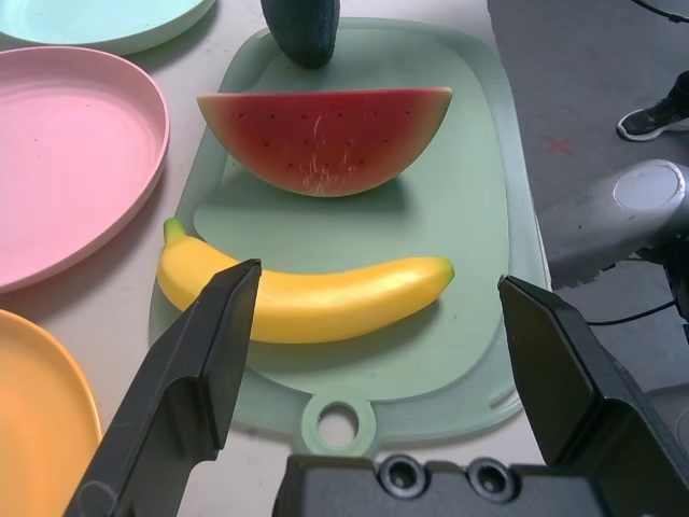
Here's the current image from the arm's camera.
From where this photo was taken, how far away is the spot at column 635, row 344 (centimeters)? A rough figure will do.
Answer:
98
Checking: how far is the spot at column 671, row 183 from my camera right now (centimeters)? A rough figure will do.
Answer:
41
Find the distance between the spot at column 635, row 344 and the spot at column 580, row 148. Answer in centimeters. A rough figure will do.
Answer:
58
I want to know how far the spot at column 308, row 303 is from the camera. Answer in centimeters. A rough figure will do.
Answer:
19
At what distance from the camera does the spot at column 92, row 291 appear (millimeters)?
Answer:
224
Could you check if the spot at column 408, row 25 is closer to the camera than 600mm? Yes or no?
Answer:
Yes.
